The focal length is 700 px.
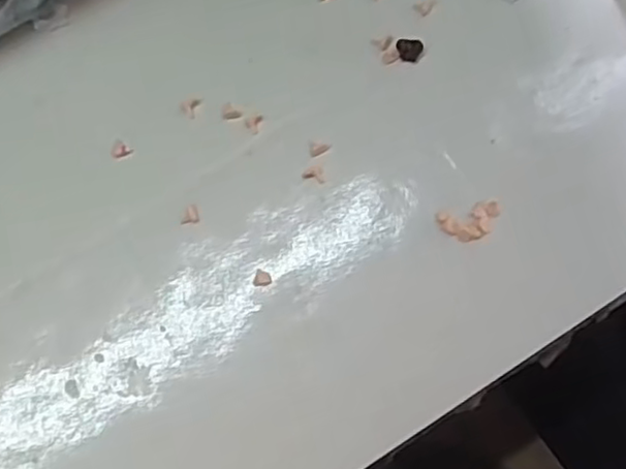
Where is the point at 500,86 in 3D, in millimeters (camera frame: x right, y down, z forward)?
(80, -63, 295)

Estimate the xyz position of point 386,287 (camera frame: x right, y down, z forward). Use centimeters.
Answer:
(3.0, 2.1, 28.2)

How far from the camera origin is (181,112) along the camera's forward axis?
0.994 ft

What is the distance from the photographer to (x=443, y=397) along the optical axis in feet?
0.90

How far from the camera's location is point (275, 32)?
307 millimetres

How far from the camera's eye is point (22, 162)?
0.986 ft

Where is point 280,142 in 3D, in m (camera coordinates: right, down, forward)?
(-0.014, -0.040, 0.298)

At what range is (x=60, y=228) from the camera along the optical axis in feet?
0.96

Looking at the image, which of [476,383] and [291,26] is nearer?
[476,383]

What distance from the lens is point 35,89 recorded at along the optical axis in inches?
12.11

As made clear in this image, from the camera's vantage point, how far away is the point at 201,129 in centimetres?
30.1

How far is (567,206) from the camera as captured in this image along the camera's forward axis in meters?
0.28

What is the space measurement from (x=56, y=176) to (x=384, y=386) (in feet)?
0.53

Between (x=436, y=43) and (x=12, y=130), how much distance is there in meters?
0.19

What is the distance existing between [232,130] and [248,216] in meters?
0.04

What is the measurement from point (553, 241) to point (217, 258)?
0.14 m

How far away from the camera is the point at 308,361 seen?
28.0 cm

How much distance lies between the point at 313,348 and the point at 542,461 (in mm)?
214

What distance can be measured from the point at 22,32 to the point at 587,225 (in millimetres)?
261
